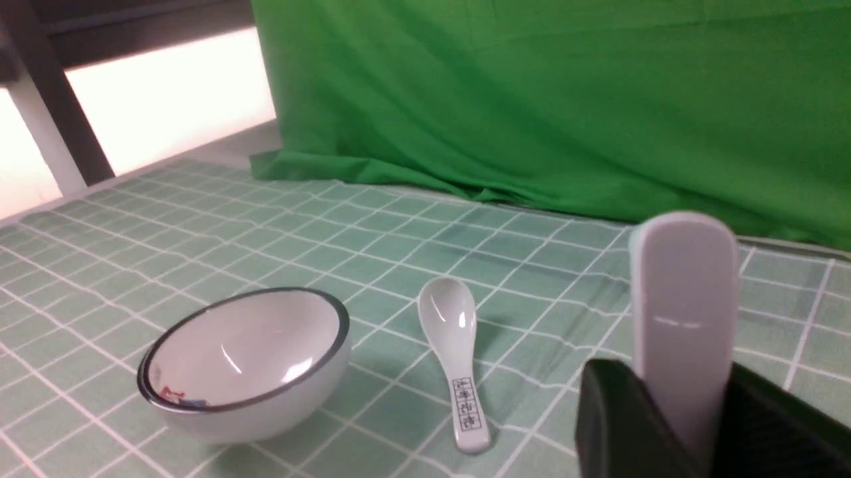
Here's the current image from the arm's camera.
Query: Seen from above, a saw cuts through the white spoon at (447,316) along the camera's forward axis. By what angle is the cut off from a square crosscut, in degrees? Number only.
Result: 80
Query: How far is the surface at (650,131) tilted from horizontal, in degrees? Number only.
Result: 84
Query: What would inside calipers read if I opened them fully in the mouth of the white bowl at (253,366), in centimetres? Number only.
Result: 10.3
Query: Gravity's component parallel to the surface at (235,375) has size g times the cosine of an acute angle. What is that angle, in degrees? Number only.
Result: 65
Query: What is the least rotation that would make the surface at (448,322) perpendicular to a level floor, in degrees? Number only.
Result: 66
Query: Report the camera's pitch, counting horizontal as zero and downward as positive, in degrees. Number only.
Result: 26
